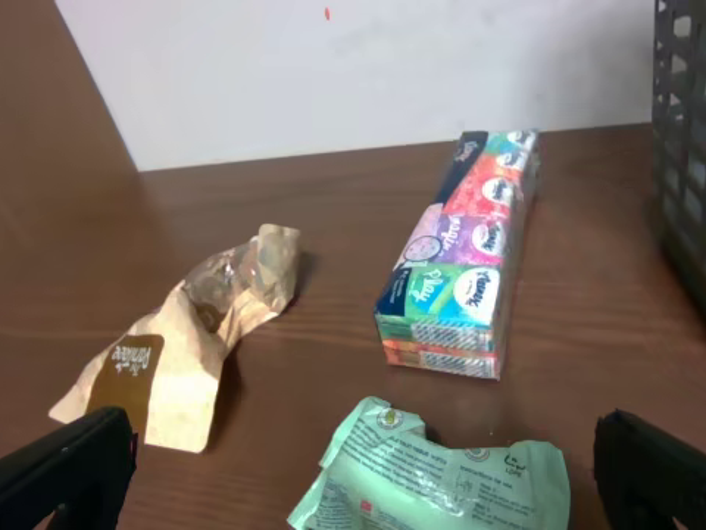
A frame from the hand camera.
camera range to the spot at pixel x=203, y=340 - 32.2 cm
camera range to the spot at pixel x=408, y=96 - 59.5 cm
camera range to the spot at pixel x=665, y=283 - 32.7 cm
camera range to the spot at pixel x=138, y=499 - 28.1 cm
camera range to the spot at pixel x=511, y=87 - 56.0 cm
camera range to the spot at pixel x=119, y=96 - 69.2 cm
